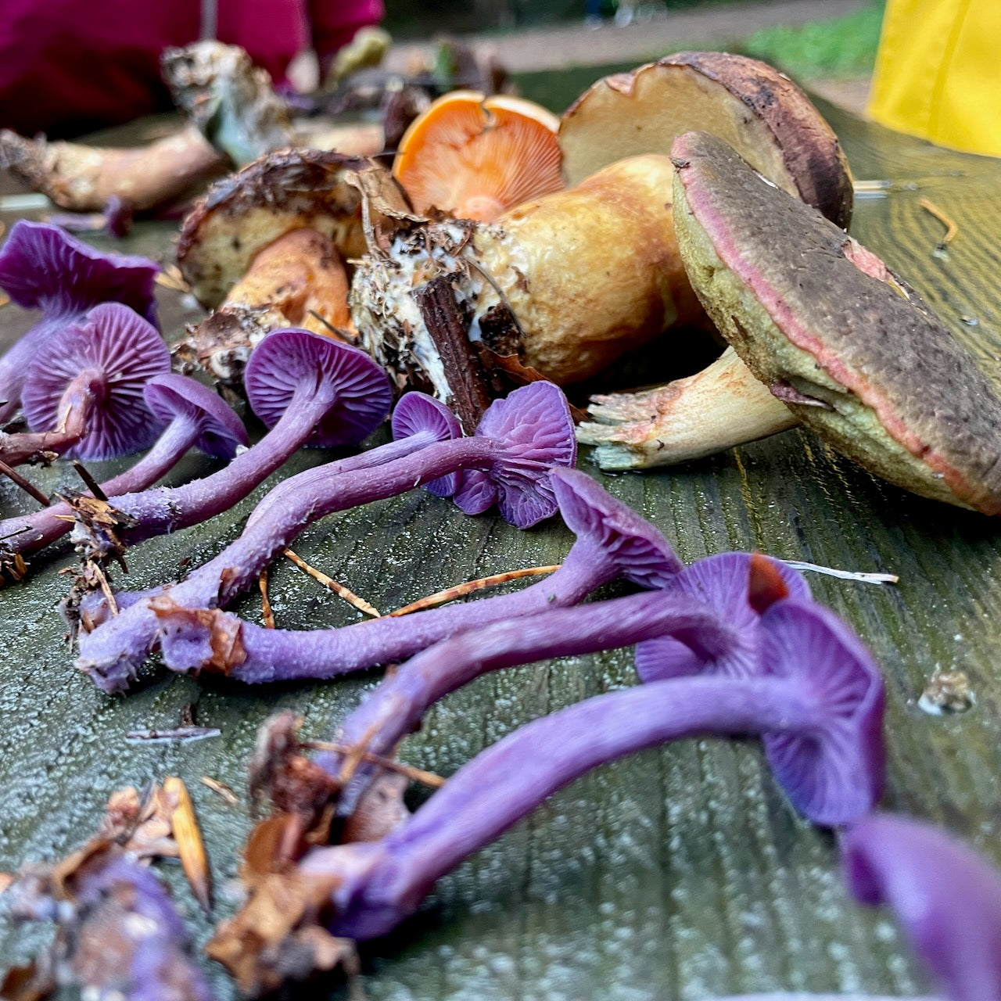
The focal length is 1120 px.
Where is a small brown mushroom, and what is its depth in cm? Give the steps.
Position in the image: (271, 253)
Edge pixels: (201, 364), (338, 153)
Size in the image = √((338 - 201)² + (364 - 153)²) = 252 px
Real size ≈ 5.5 cm
Distance = focal length × real size / size in the image = 1120 × 5.5 / 252 = 24.4 cm
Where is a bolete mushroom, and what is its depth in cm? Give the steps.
Position in the image: (592, 229)
Edge pixels: (383, 361), (804, 97)
Size in the image = √((804 - 383)² + (361 - 97)²) = 497 px
Real size ≈ 9.6 cm
Distance = focal length × real size / size in the image = 1120 × 9.6 / 497 = 21.6 cm
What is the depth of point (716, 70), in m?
0.215
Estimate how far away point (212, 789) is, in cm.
15.6
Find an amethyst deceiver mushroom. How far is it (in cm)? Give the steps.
Position in the image: (615, 725)
Edge pixels: (299, 865), (875, 669)
Size in the image = √((875 - 299)² + (865 - 669)²) = 608 px
Real size ≈ 7.6 cm
Distance = focal length × real size / size in the image = 1120 × 7.6 / 608 = 14.0 cm
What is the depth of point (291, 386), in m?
0.215
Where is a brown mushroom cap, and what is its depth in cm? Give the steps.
Position in the image: (718, 113)
Edge pixels: (578, 100), (840, 146)
Size in the image = √((840 - 578)² + (146 - 100)²) = 266 px
Real size ≈ 5.2 cm
Distance = focal length × real size / size in the image = 1120 × 5.2 / 266 = 21.9 cm
